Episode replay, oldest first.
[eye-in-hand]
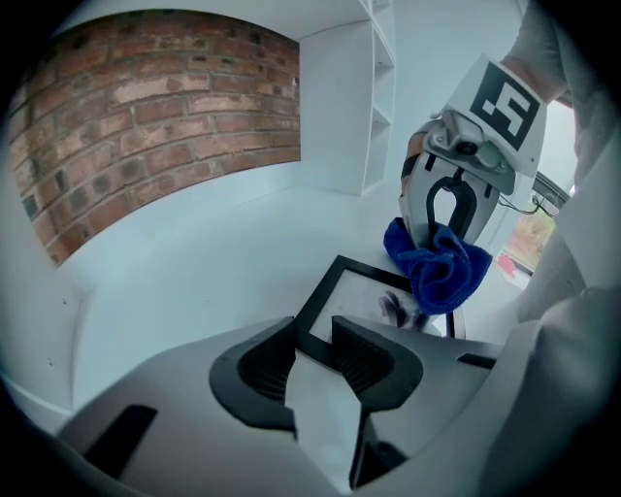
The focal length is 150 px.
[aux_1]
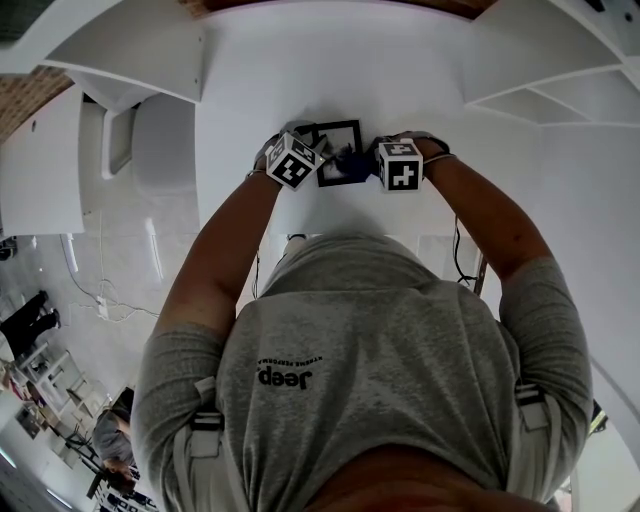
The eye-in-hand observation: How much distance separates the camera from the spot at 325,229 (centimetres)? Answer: Roughly 24.4 cm.
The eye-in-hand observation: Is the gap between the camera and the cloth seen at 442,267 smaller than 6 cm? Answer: Nope.
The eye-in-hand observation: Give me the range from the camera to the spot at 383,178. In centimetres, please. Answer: Roughly 56.6 cm.
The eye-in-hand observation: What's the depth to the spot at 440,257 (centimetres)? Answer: Roughly 9.2 cm.
